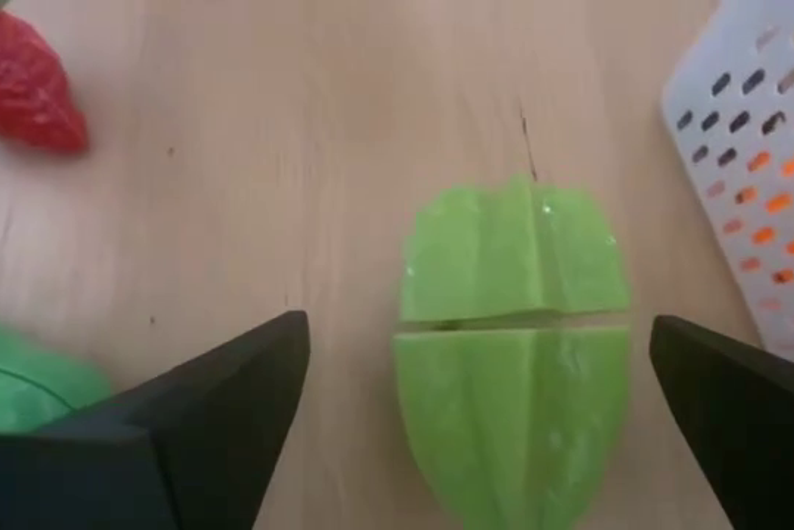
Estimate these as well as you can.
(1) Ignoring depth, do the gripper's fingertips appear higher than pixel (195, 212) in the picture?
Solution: No
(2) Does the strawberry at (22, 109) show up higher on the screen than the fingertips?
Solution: Yes
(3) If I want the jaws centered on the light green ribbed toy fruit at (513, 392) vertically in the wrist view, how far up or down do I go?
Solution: Down: 0.1 centimetres
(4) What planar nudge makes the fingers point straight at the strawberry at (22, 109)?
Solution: Left: 11.0 centimetres / up: 5.0 centimetres
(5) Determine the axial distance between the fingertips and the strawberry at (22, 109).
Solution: 2.3 centimetres
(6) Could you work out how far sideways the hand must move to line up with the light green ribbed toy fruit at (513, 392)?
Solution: Right: 0.4 centimetres
